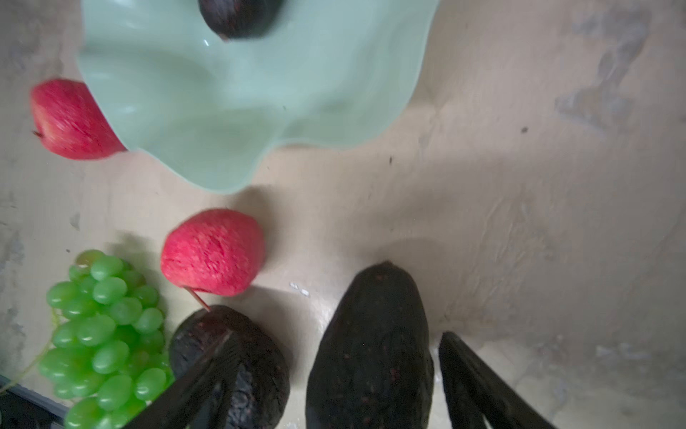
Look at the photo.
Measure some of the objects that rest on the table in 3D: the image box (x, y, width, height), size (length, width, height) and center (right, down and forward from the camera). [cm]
red apple: [160, 208, 105, 88], [4.4, 4.1, 5.4], [-7.0, 1.9, 15.1] cm

